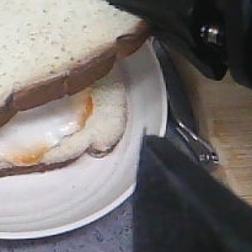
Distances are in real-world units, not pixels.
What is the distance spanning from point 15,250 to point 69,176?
0.051m

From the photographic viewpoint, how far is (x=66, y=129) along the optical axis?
0.332 meters

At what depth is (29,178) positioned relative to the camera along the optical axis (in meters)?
0.331

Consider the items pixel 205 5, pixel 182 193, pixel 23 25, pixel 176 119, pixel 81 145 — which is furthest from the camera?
pixel 176 119

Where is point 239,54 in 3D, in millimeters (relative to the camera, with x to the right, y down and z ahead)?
(48, -31, 270)

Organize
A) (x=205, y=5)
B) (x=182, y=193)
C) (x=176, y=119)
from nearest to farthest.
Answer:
1. (x=182, y=193)
2. (x=205, y=5)
3. (x=176, y=119)

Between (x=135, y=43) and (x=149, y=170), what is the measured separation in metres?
0.206

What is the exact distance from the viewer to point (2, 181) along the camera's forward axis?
1.065 feet

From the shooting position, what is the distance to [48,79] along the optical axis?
0.291 meters

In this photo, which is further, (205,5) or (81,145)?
(81,145)

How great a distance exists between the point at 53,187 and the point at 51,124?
1.33 inches

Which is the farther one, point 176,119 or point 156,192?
point 176,119

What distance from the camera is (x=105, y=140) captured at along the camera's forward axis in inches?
13.52

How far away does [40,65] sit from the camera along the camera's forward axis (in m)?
0.293

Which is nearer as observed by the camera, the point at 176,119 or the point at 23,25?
the point at 23,25

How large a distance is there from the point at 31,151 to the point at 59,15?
7.3 cm

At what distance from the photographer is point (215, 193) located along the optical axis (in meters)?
0.098

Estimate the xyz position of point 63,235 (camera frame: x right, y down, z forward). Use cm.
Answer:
(-3.3, 5.7, 32.5)

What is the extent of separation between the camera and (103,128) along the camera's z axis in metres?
0.346

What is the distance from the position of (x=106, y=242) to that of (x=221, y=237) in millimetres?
250

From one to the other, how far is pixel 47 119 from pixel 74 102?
0.066 feet

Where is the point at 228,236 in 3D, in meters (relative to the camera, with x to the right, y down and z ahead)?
(0.013, 0.014, 0.087)

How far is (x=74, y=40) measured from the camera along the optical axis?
11.82 inches
